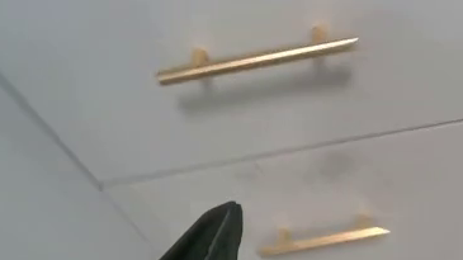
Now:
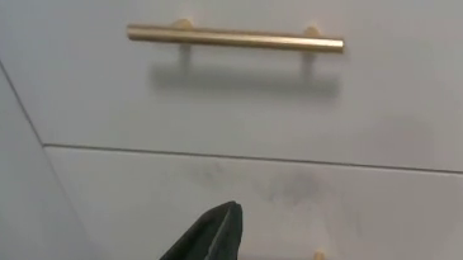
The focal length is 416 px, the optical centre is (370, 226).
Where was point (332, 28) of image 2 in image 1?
[336, 25]
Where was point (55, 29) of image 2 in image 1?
[91, 91]
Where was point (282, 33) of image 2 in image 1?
[292, 44]
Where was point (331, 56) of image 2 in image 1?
[341, 55]
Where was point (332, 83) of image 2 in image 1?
[345, 74]
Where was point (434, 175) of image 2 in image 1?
[451, 127]
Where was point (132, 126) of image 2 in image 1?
[175, 153]
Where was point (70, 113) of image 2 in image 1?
[120, 156]
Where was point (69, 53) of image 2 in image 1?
[107, 108]
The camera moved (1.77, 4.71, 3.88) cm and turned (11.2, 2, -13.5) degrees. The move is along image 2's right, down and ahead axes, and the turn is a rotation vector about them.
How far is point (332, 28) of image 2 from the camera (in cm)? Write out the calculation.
Same point in image 1: (336, 25)
Lens distortion: small
Corrected for the turn = (336, 25) rotated by (-11.2, -2, 13.5) degrees = (360, 113)
Disparity in y = 113 - 28 = 85 px
Pixels from centre = 113 - 226 = -113 px
Depth = (focal length * move down - pixels from centre * move ahead) / disparity = (416 * 4.71 - (-113) * 3.88) / 85 = (1959.36 - (-438.44)) / 85 = 2397.8 / 85 = 28.2 cm
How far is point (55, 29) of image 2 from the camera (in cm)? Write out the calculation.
Same point in image 1: (91, 91)
Lens distortion: small
Corrected for the turn = (91, 91) rotated by (-11.2, -2, 13.5) degrees = (115, 114)
Disparity in y = 114 - 29 = 85 px
Pixels from centre = 114 - 226 = -112 px
Depth = (focal length * move down - pixels from centre * move ahead) / disparity = (416 * 4.71 - (-112) * 3.88) / 85 = (1959.36 - (-434.56)) / 85 = 2393.92 / 85 = 28.2 cm
